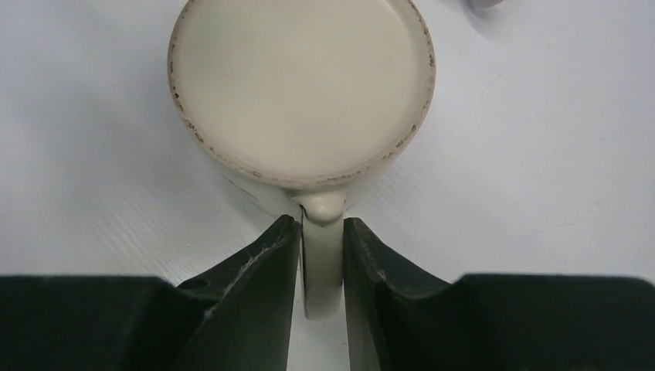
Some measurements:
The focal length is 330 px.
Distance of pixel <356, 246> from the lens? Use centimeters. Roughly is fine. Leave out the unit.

11

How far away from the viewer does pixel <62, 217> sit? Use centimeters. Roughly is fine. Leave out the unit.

21

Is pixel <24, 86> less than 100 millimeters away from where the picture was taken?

no

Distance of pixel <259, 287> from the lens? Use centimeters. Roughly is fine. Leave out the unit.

8

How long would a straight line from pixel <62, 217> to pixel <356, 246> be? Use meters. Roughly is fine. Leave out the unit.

0.21

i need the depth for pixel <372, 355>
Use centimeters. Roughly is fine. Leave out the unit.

7

